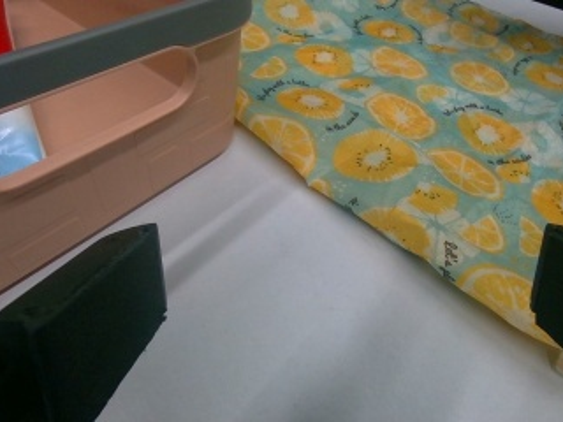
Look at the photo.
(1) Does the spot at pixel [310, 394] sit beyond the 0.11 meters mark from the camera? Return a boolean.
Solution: true
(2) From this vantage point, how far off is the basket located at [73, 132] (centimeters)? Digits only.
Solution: 22.2
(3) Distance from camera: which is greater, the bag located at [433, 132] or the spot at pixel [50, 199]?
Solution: bag located at [433, 132]
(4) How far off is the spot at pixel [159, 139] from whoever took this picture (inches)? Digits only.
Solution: 6.9
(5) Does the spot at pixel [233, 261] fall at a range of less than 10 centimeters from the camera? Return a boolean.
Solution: false
